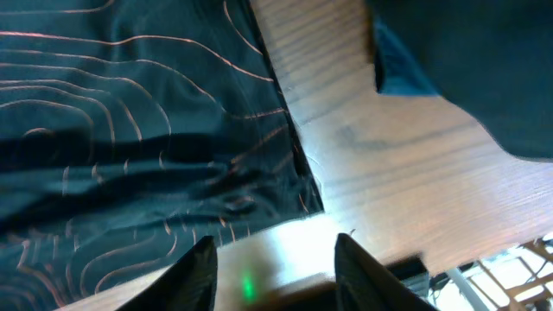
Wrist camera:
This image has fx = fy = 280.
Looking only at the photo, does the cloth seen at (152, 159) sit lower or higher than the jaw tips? Higher
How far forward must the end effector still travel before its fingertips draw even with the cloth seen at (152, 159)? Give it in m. ~0.086m
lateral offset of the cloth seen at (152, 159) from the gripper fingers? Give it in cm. Left by 7.7cm
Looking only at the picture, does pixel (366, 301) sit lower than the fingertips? Yes
